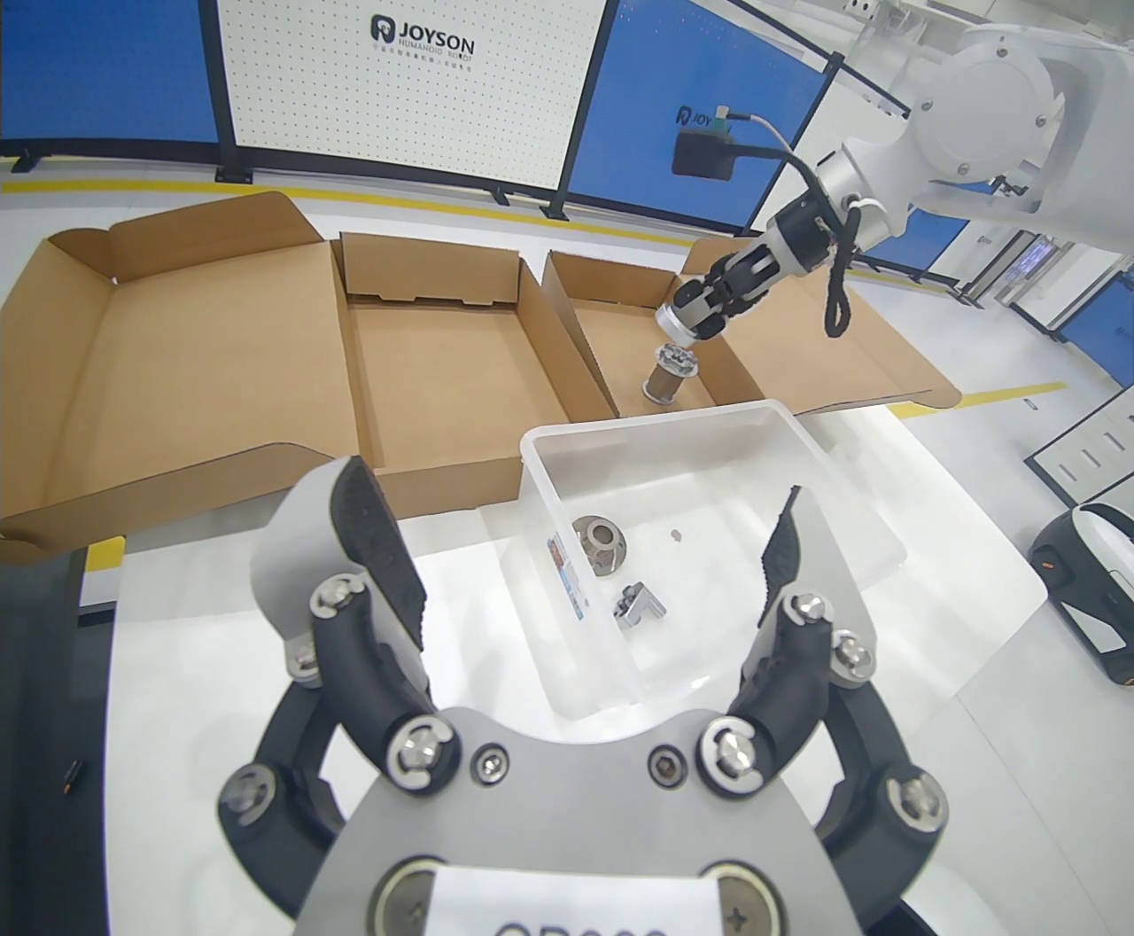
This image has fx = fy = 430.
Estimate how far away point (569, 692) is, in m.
0.306
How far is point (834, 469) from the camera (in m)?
0.402
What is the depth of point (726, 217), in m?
2.229
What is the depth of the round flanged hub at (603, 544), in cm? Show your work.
True size ≈ 5.2 cm
Edges: (590, 516), (616, 570)
Size in pixels = √((616 − 590)² + (570 − 516)²) = 60 px
Depth = focal length × true size ÷ size in pixels = 430 × 5.2 ÷ 60 = 37.3 cm
